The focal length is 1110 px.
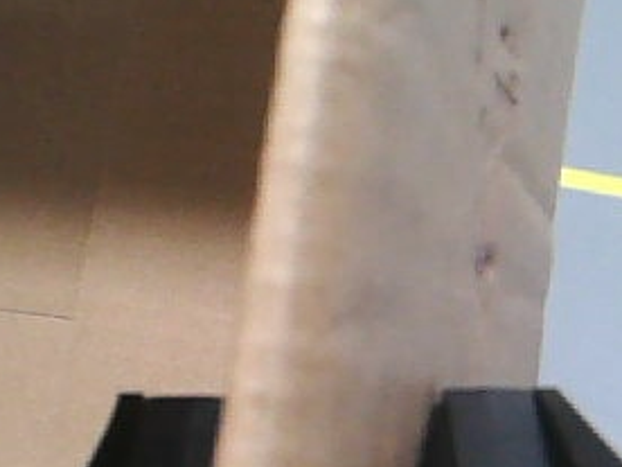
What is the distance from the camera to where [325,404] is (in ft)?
0.278

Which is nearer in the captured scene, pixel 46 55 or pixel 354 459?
pixel 354 459

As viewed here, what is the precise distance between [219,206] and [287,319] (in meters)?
0.258

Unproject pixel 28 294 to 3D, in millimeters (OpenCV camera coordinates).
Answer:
(-88, 19, 352)

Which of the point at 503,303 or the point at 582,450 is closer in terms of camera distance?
the point at 582,450

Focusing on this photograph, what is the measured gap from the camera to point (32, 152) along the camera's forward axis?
360 mm

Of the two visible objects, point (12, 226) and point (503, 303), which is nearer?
point (503, 303)

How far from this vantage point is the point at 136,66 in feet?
1.156

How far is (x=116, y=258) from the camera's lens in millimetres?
347

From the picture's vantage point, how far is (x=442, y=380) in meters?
0.116

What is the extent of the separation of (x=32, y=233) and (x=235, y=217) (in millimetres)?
66

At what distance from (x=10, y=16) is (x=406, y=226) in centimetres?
29.6

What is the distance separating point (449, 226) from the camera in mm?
118

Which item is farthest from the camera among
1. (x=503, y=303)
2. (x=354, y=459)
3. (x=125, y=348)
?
(x=125, y=348)

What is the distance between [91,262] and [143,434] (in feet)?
0.824

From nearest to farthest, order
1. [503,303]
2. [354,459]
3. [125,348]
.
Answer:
[354,459], [503,303], [125,348]

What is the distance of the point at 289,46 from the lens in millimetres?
87

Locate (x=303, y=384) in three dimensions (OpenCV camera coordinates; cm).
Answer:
(-0.1, 1.1, 8.3)

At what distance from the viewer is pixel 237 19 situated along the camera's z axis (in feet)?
1.117

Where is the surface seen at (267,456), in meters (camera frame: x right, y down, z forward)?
(-0.003, 0.016, 0.082)

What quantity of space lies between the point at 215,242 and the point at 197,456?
0.790ft

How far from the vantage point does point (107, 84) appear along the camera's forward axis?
1.167 ft

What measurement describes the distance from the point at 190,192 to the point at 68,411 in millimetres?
75
